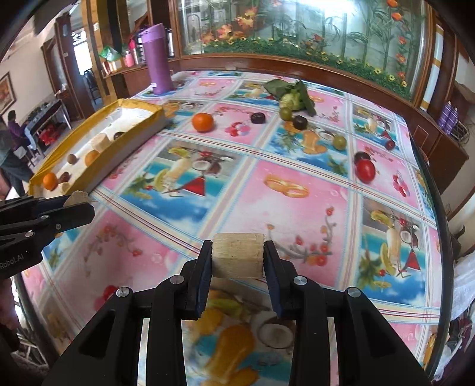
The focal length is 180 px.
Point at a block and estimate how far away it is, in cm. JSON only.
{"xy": [238, 254], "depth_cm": 10.1}
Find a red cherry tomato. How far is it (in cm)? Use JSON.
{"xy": [365, 170], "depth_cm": 19.5}
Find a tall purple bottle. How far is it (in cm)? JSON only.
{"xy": [156, 63], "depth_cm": 36.2}
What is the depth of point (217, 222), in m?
0.180
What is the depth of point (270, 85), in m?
0.357
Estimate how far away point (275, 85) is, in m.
0.350
